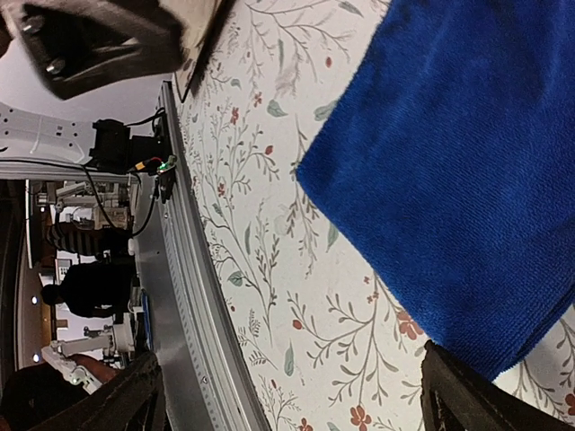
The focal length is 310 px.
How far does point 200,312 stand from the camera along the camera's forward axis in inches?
14.37

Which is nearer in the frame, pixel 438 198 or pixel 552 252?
pixel 552 252

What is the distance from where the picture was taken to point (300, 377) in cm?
19.9

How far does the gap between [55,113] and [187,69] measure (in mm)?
471

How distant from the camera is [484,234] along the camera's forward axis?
0.10 meters

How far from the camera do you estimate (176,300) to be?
18.14 inches

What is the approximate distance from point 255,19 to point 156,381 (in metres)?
0.31

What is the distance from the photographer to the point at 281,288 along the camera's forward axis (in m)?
0.22

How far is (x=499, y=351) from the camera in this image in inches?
3.21

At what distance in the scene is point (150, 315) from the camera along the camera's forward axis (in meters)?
0.69

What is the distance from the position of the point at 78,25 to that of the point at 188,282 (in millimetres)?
371

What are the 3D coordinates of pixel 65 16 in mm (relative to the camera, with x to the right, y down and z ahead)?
(-77, -68, 70)

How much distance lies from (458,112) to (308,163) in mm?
89

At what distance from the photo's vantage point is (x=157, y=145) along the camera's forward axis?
50.6 cm

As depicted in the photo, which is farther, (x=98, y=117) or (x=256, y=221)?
(x=98, y=117)

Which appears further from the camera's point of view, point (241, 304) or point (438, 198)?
point (241, 304)

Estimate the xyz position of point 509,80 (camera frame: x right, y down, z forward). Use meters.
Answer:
(0.080, -0.048, 0.084)

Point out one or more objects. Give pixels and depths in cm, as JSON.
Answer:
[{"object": "towel", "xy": [458, 162], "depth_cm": 10.5}]
